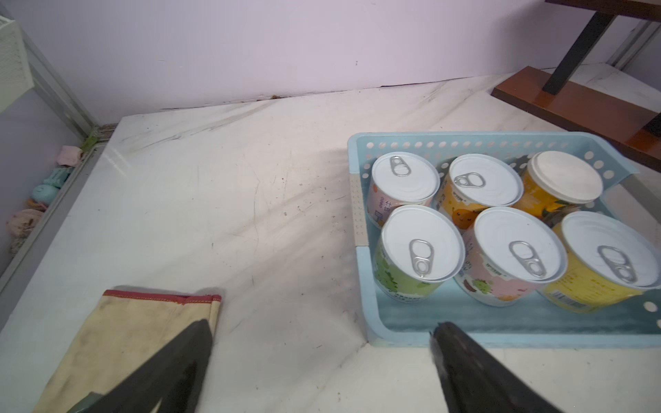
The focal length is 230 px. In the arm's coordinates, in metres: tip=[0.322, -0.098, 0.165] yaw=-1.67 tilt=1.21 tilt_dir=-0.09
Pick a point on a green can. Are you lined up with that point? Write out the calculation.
Green can: pixel (418, 255)
Where the gripper would land if lowered vertically: (328, 386)
Gap right in the picture ≈ 0.082 m
Gap up in the picture ≈ 0.082 m
Picture right, in the arm's axes = (cos(yaw), sin(yaw)) = (cos(-1.67), sin(-1.67)) = (-0.099, -0.995)
Picture up, in the arm's axes = (-sin(yaw), cos(yaw)) = (0.995, -0.099)
Move = gap right × picture right + gap up × picture up = 0.082 × (-0.099, -0.995) + 0.082 × (0.995, -0.099) = (0.073, -0.090) m
New position = tip + move = (0.322, -0.098) + (0.073, -0.090) = (0.395, -0.188) m
Length of the move = √(0.073² + (-0.090)²) = 0.116 m
Lined up (within 0.02 m)? 0.116 ≥ 0.02, so no
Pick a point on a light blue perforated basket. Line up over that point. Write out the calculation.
Light blue perforated basket: pixel (531, 323)
Where the gripper would land if lowered vertically: (328, 386)
Gap right in the picture ≈ 0.202 m
Gap up in the picture ≈ 0.046 m
Picture right, in the arm's axes = (cos(yaw), sin(yaw)) = (cos(-1.67), sin(-1.67)) = (-0.099, -0.995)
Picture up, in the arm's axes = (-sin(yaw), cos(yaw)) = (0.995, -0.099)
Move = gap right × picture right + gap up × picture up = 0.202 × (-0.099, -0.995) + 0.046 × (0.995, -0.099) = (0.026, -0.206) m
New position = tip + move = (0.322, -0.098) + (0.026, -0.206) = (0.348, -0.304) m
Length of the move = √(0.026² + (-0.206)²) = 0.208 m
Lined up to begin with (within 0.02 m)? 0.208 ≥ 0.02, so no
